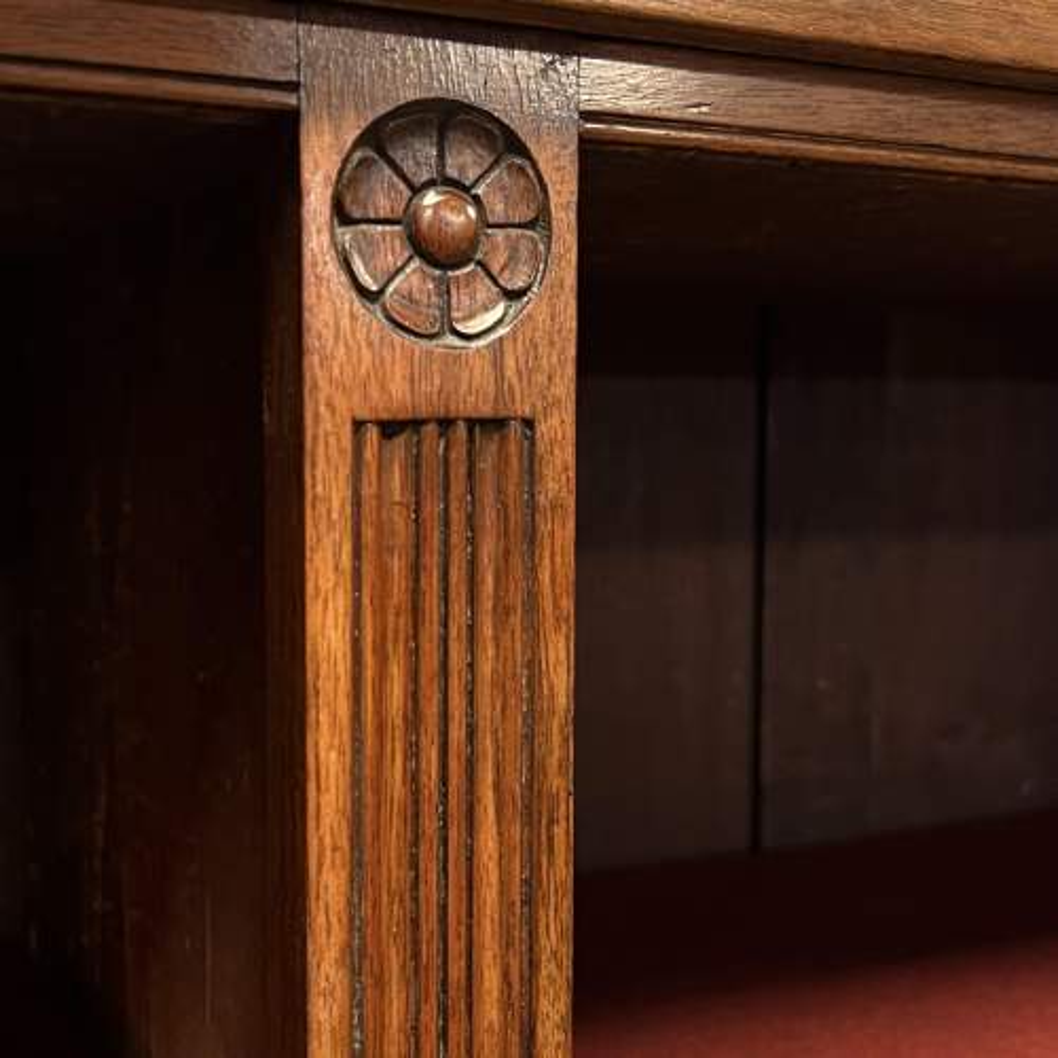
The physical width of the carved petal seen at (415, 147) comes out to 0.014m.
The span of the carved wooden rosette seen at (443, 223) from edge to edge is 0.051m.
The carved wooden rosette seen at (443, 223) lies at roughly 0.477m from the camera.
